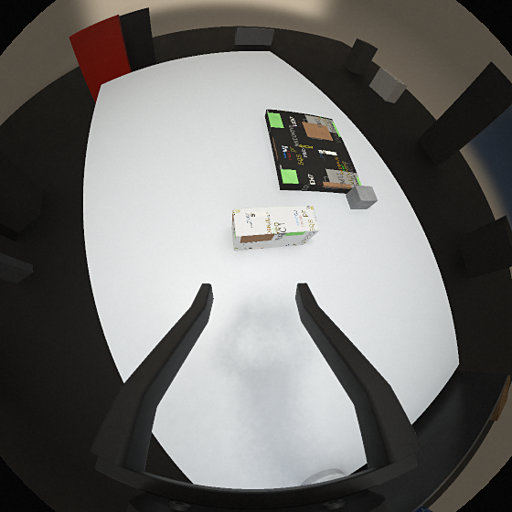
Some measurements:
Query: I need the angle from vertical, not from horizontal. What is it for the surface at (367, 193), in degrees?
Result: Around 90 deg
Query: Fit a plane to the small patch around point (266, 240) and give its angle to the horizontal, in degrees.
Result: Around 90 deg
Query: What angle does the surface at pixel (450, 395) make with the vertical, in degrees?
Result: Around 0 deg
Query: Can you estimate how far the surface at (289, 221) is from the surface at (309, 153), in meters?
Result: Around 0.169 m
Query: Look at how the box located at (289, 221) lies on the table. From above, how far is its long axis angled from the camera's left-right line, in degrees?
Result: Around 8 deg
